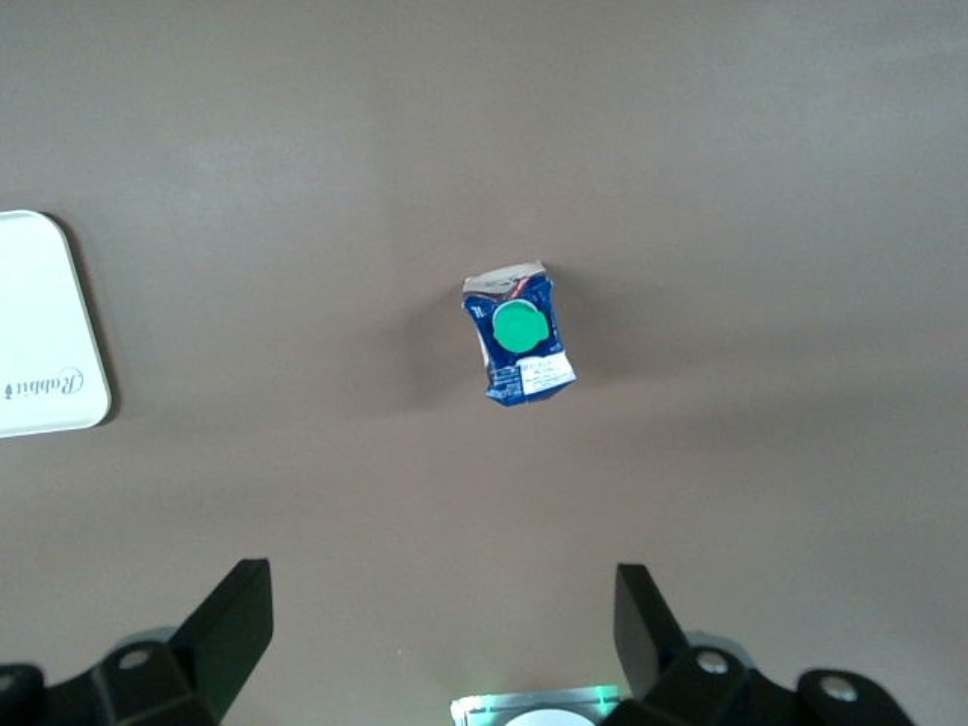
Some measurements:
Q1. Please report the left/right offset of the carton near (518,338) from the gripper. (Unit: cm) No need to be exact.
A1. right by 3 cm

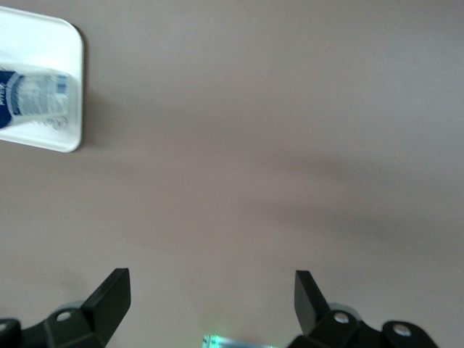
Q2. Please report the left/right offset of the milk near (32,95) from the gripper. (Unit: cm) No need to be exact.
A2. left by 29 cm

